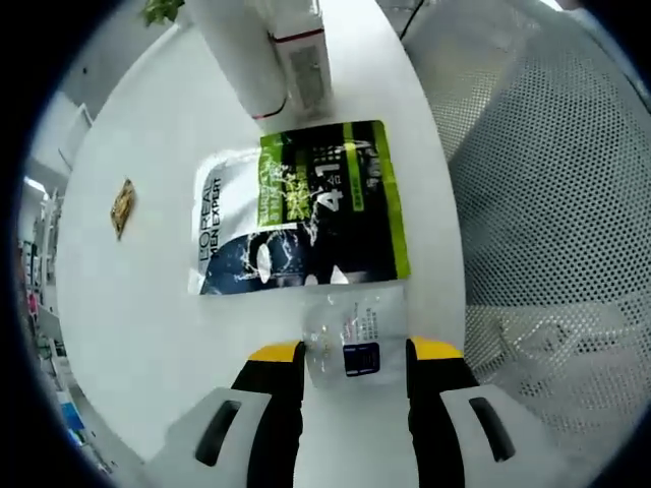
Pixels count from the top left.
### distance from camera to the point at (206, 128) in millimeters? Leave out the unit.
154

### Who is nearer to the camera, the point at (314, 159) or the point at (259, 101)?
point at (259, 101)

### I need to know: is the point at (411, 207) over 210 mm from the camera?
No.

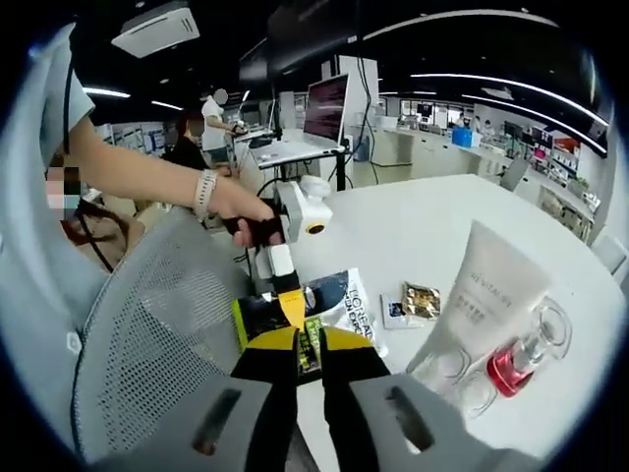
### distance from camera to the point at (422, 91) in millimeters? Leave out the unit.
3806

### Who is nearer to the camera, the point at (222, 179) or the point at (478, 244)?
point at (478, 244)

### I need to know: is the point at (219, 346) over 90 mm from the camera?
Yes.

